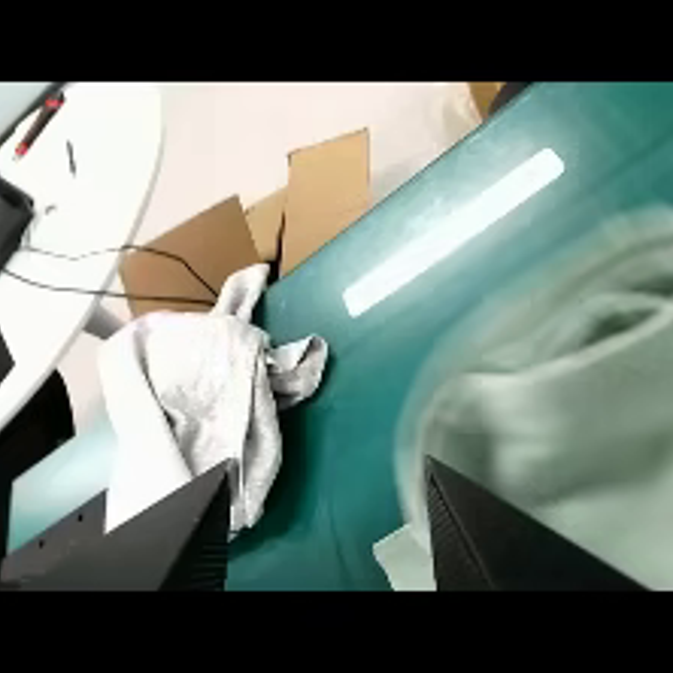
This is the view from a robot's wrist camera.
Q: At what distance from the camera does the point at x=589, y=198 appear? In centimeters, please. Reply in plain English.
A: The camera is separated from the point at x=589, y=198 by 44.8 centimeters.
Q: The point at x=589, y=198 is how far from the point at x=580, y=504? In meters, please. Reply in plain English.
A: Measured in 3D, the distance from the point at x=580, y=504 to the point at x=589, y=198 is 0.197 meters.
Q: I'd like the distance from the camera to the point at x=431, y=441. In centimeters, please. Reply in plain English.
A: Looking through the camera, the point at x=431, y=441 is about 42.5 centimeters away.
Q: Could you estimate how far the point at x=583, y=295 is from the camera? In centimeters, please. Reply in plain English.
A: From where the picture was taken, the point at x=583, y=295 is about 41.4 centimeters away.
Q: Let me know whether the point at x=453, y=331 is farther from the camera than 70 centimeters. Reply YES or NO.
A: NO.
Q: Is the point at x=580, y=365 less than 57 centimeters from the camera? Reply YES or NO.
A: YES.
